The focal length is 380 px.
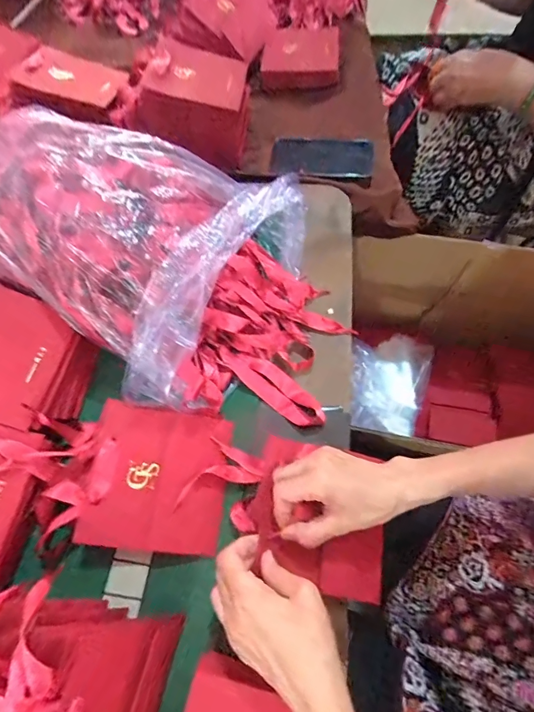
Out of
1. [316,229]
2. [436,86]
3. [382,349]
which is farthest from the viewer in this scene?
[382,349]

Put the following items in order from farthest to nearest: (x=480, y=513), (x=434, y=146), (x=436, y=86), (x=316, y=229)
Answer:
(x=434, y=146) > (x=436, y=86) > (x=316, y=229) > (x=480, y=513)

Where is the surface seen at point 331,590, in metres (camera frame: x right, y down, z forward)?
(0.062, 0.224, 0.365)

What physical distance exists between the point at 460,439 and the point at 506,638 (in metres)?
0.497

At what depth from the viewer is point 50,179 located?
0.390 meters

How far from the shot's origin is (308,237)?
564 mm

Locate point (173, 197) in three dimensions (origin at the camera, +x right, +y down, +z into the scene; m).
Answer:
(-0.101, -0.171, 0.412)

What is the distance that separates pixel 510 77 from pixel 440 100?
0.336ft

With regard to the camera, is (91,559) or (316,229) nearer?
(91,559)

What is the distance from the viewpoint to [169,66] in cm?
56.6

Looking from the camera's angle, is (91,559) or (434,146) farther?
(434,146)

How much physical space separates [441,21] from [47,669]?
1250mm

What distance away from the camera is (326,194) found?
571 mm

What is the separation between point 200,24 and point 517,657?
3.213 ft

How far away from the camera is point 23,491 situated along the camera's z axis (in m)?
0.385

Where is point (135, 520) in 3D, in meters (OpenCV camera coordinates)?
(-0.132, 0.165, 0.384)

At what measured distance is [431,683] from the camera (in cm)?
40.5

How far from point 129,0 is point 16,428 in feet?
3.168

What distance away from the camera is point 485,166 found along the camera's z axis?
0.708 metres

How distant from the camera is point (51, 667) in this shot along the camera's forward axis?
0.257 m

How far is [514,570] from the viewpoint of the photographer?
16.21 inches

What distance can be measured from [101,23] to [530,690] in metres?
1.328
